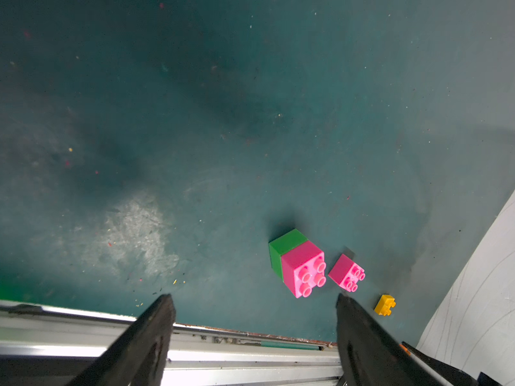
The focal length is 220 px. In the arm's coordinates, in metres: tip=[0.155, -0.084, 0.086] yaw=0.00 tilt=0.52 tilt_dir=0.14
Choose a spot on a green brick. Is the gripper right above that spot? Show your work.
Green brick: pixel (287, 242)
Where the gripper would land: (203, 219)
Error right in the image ≈ 0.070 m
Error up in the image ≈ -0.036 m
Image right, in the arm's axes = (cos(yaw), sin(yaw)) = (cos(0.00), sin(0.00)) = (1.000, 0.000)
Image up, in the arm's axes = (-sin(yaw), cos(yaw)) = (0.000, 1.000)
Move = error right × image right + error up × image up = 0.070 × (1.000, 0.000) + (-0.036) × (0.000, 1.000) = (0.070, -0.036) m
Target = tip + move = (0.155, -0.084) + (0.070, -0.036) = (0.225, -0.120) m
Distance to move = √(0.070² + (-0.036)²) = 0.079 m
Lined up (within 0.02 m)? 0.079 ≥ 0.02, so no
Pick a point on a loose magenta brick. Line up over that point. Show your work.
Loose magenta brick: pixel (347, 273)
Where the gripper would land: (203, 219)
Error right in the image ≈ 0.156 m
Error up in the image ≈ -0.104 m
Image right, in the arm's axes = (cos(yaw), sin(yaw)) = (cos(0.00), sin(0.00)) = (1.000, 0.000)
Image up, in the arm's axes = (-sin(yaw), cos(yaw)) = (0.000, 1.000)
Move = error right × image right + error up × image up = 0.156 × (1.000, 0.000) + (-0.104) × (0.000, 1.000) = (0.156, -0.104) m
Target = tip + move = (0.155, -0.084) + (0.156, -0.104) = (0.311, -0.188) m
Distance to move = √(0.156² + (-0.104)²) = 0.187 m
Lined up before the move (within 0.02 m)? 0.187 ≥ 0.02, so no
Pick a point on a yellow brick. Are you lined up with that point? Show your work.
Yellow brick: pixel (385, 304)
Where the gripper would land: (203, 219)
Error right in the image ≈ 0.291 m
Error up in the image ≈ -0.237 m
Image right, in the arm's axes = (cos(yaw), sin(yaw)) = (cos(0.00), sin(0.00)) = (1.000, 0.000)
Image up, in the arm's axes = (-sin(yaw), cos(yaw)) = (0.000, 1.000)
Move = error right × image right + error up × image up = 0.291 × (1.000, 0.000) + (-0.237) × (0.000, 1.000) = (0.291, -0.237) m
Target = tip + move = (0.155, -0.084) + (0.291, -0.237) = (0.446, -0.321) m
Distance to move = √(0.291² + (-0.237)²) = 0.375 m
Lined up (within 0.02 m)? 0.375 ≥ 0.02, so no
